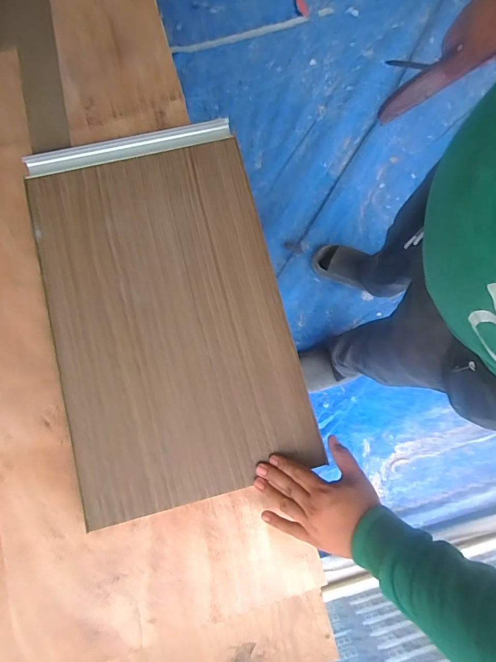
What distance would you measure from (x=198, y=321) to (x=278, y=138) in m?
0.99

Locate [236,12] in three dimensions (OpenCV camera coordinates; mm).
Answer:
(-41, -1118, 1413)

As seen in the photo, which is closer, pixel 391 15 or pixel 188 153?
pixel 188 153

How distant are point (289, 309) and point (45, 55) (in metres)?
0.84

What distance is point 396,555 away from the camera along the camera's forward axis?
1.334ft

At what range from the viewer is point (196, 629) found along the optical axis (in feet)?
1.68

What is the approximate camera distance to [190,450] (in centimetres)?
53.5

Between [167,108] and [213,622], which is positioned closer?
[213,622]

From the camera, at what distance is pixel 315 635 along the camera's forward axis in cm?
53.1

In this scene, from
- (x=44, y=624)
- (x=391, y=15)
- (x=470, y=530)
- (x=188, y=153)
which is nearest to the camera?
(x=44, y=624)

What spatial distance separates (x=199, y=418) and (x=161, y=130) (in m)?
0.45

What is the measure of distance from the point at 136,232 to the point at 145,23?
14.40 inches

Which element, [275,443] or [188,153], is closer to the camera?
[275,443]

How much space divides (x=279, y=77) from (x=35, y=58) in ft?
3.07

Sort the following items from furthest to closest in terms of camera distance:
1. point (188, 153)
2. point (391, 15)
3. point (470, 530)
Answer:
point (391, 15), point (470, 530), point (188, 153)

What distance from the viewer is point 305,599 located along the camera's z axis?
53.8cm

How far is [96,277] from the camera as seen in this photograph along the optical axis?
569 mm

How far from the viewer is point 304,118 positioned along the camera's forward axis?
1349 millimetres

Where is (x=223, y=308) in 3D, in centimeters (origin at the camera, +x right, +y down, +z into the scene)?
(-3.5, -3.2, 58.0)

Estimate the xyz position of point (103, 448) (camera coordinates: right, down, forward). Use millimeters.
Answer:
(-191, 155, 530)

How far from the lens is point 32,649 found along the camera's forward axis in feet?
1.64

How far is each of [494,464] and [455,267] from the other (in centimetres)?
111.9

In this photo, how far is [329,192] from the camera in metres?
1.31
